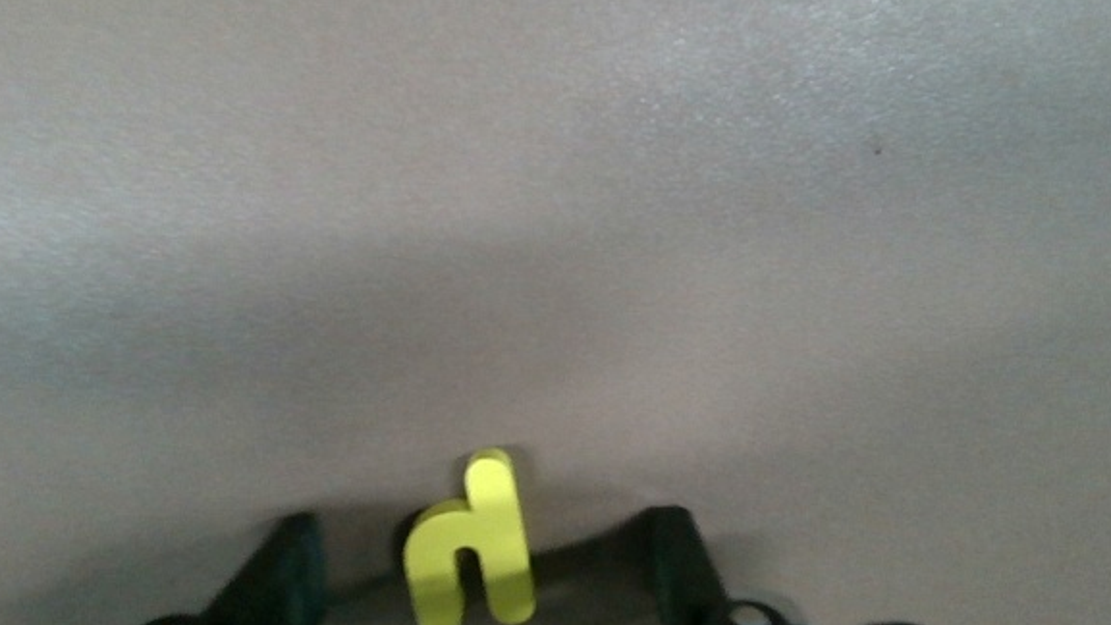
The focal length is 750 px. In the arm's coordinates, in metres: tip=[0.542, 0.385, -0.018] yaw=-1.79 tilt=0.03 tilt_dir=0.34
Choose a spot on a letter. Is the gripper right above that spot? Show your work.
Letter: pixel (504, 537)
Where the gripper would land: (487, 533)
Offset right in the image ≈ 0.005 m
Offset up in the image ≈ 0.009 m
Image right, in the arm's axes = (cos(yaw), sin(yaw)) = (cos(-1.79), sin(-1.79)) = (-0.217, -0.976)
Image up, in the arm's axes = (-sin(yaw), cos(yaw)) = (0.976, -0.217)
Move = offset right · image right + offset up · image up = 0.005 · (-0.217, -0.976) + 0.009 · (0.976, -0.217) = (0.008, -0.007) m
Goal = tip + move = (0.542, 0.385) + (0.008, -0.007) = (0.550, 0.378) m
Length of the move = √(0.008² + (-0.007)²) = 0.011 m
Lined up (within 0.02 m)? 0.011 < 0.02, so yes
